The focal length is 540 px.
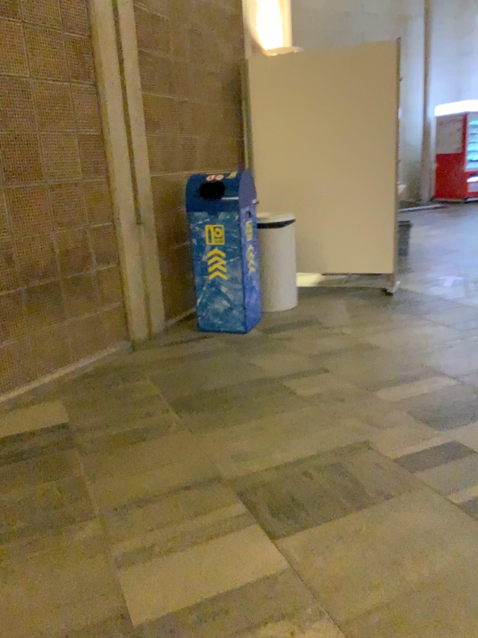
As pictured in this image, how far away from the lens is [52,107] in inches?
110

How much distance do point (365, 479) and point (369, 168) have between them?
10.2ft

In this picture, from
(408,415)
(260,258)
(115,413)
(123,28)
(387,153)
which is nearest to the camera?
(408,415)

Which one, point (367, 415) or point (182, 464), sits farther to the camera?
point (367, 415)

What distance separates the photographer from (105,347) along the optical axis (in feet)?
10.8

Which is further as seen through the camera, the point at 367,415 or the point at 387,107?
the point at 387,107

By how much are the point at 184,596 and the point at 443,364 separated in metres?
1.96

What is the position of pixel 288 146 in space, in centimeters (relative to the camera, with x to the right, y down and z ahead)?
(42, -146, 458)

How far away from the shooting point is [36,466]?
7.12 ft

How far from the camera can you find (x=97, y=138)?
3.10 metres

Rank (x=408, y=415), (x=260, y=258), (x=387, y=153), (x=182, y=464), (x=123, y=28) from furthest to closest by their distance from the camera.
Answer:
(x=387, y=153) > (x=260, y=258) > (x=123, y=28) > (x=408, y=415) > (x=182, y=464)

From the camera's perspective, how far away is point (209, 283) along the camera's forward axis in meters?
3.66

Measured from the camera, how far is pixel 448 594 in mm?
1408

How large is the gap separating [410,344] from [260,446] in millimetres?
1454

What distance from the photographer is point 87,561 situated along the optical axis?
1.61 meters

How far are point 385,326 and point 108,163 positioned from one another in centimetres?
204

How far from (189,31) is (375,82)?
4.81 ft

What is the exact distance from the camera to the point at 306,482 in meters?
1.92

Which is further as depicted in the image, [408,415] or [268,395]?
[268,395]

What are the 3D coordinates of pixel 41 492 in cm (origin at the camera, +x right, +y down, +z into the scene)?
(-72, 63, 199)

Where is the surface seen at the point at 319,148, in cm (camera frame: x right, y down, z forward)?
(67, -142, 449)

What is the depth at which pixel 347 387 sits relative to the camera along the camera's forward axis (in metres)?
2.69

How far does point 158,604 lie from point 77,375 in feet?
5.96
